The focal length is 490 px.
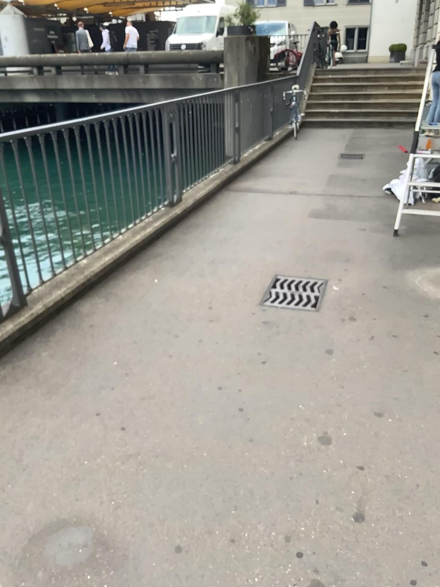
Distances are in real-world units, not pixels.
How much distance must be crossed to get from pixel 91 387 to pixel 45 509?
30.1 inches

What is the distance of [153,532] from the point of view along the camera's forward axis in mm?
1732

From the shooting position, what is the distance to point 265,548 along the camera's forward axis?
1668mm

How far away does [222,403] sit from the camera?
94.4 inches

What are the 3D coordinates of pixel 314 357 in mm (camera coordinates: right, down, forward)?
(532, 396, 2760)

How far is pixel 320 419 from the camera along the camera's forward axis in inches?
89.1

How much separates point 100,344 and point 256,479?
137 centimetres

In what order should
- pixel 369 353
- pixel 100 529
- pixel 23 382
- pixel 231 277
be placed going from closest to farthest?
pixel 100 529 → pixel 23 382 → pixel 369 353 → pixel 231 277

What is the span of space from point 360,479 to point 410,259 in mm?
2565

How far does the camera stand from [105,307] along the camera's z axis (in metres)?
3.39

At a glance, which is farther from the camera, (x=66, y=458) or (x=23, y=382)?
(x=23, y=382)

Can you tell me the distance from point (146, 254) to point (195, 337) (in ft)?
5.07

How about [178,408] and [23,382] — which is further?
[23,382]

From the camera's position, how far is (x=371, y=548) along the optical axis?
165 centimetres

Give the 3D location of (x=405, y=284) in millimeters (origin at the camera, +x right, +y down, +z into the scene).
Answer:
(1372, -20, 3619)

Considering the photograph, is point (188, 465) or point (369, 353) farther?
point (369, 353)

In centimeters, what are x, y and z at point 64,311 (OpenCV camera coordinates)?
(-105, 17, 333)

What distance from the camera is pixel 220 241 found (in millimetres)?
4594

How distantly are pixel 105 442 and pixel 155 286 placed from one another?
1693mm

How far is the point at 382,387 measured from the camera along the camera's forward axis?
8.07 feet

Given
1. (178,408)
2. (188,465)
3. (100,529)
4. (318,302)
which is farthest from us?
(318,302)

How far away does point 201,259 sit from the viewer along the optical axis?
4195 millimetres

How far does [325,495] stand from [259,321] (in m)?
1.44
